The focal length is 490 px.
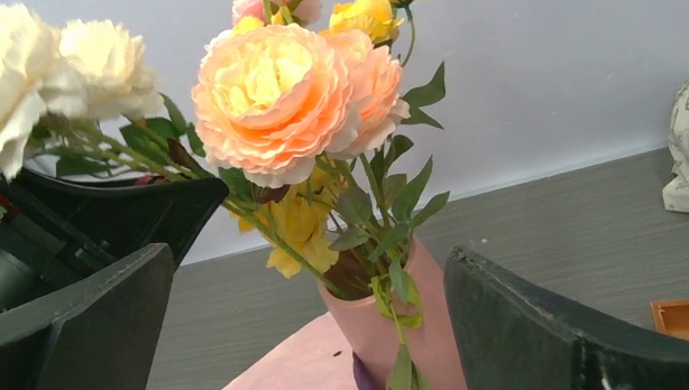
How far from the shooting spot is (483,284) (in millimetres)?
119

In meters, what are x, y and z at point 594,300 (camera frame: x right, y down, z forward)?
(0.287, 0.123, 0.575)

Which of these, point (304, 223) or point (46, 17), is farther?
point (46, 17)

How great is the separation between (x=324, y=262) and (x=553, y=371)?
280mm

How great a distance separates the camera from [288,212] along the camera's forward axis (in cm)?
32.8

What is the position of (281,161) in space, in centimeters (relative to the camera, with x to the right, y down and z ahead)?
(-2.7, -1.4, 20.7)

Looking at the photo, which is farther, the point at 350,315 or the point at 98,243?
the point at 350,315

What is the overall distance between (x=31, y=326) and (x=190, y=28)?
72.8cm

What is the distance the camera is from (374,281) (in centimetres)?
35.3

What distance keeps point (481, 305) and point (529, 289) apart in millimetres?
17

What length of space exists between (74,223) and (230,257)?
77.7 centimetres

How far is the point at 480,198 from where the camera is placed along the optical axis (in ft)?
2.59

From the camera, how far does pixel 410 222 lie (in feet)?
1.19

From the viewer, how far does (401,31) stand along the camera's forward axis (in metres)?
0.68

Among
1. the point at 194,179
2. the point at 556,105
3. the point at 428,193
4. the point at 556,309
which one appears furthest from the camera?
the point at 428,193

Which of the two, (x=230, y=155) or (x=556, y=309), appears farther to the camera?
(x=230, y=155)

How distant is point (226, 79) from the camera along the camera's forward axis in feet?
0.70

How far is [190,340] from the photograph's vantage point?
2.803ft

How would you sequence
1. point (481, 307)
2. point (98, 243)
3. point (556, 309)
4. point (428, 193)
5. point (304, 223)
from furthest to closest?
point (428, 193) > point (304, 223) > point (98, 243) > point (481, 307) > point (556, 309)

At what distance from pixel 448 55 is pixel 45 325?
0.68 meters

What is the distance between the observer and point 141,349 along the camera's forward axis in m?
0.12

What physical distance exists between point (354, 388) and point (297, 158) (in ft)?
1.62

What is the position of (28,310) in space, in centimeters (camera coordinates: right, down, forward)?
(-6.0, 2.2, 8.8)
